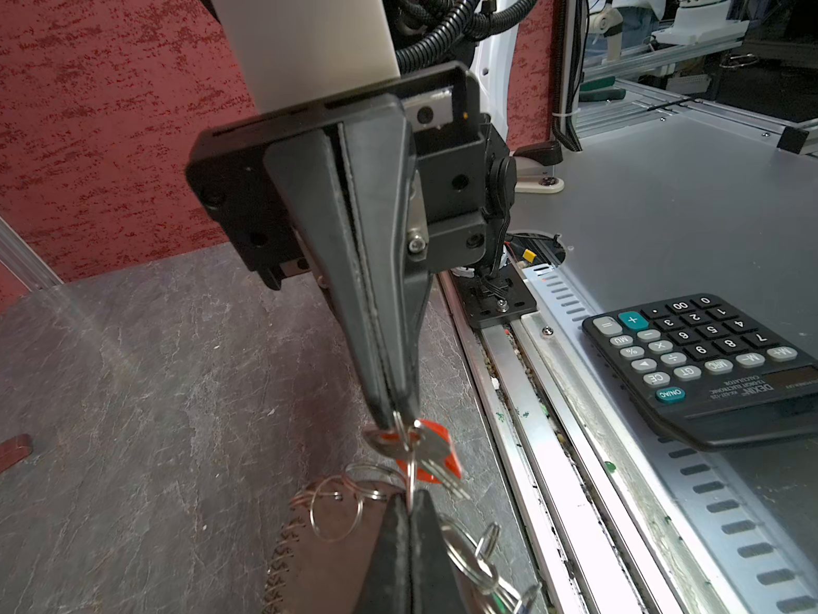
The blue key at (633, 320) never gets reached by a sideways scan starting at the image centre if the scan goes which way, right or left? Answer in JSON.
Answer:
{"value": "left"}
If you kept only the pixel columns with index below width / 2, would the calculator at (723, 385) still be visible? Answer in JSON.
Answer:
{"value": "no"}
